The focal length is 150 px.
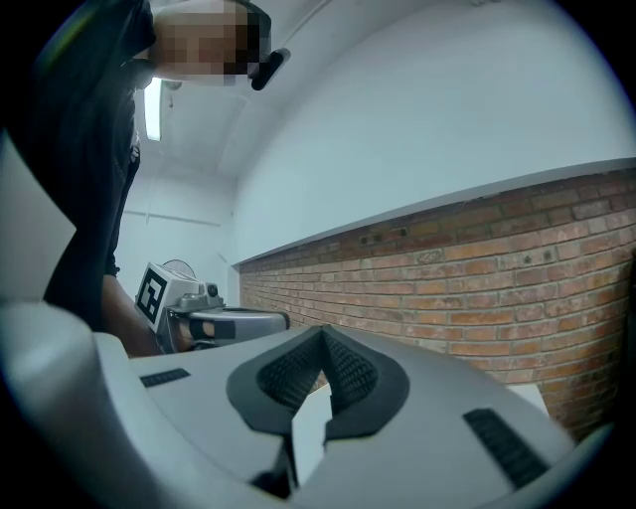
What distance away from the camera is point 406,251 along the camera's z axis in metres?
0.57

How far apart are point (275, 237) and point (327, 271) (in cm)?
49.2

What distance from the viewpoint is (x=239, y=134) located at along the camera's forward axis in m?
1.68

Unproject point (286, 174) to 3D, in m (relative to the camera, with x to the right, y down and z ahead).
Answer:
(-0.259, -0.610, 1.074)

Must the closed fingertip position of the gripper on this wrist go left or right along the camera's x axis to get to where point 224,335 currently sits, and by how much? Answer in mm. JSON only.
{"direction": "left", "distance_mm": 92}

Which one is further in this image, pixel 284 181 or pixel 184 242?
pixel 184 242

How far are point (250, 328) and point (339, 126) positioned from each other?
0.99m

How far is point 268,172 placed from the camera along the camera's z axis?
4.464ft

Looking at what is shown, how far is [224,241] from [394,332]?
2.71 meters

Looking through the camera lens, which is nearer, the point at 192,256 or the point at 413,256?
the point at 413,256

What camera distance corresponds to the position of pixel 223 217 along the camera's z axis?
7.751 ft

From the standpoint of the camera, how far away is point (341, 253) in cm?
82.6

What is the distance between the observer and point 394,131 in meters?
0.47

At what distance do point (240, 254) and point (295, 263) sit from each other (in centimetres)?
104.4

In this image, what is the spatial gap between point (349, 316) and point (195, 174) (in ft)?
10.60

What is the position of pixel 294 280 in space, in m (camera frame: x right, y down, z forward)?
(-0.196, 0.214, 1.133)

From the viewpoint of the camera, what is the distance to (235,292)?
225.3 cm

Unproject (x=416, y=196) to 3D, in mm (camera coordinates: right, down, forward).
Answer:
(317, -186, 426)

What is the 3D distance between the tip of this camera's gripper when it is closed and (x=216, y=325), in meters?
0.11

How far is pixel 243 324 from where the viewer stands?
0.14 m

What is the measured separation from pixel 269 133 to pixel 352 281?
2.04 metres

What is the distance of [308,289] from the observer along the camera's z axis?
100.6 centimetres

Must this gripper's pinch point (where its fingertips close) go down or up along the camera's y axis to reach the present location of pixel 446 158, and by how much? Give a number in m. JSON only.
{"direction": "up", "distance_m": 0.355}

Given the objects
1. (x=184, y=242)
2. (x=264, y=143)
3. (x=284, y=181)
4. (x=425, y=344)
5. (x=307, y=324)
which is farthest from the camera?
(x=184, y=242)

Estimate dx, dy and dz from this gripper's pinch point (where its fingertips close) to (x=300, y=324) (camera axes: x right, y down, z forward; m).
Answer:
(-0.136, 0.474, 0.932)

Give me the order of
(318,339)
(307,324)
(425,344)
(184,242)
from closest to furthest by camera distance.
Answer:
(318,339), (425,344), (307,324), (184,242)

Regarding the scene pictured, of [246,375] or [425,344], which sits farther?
[425,344]
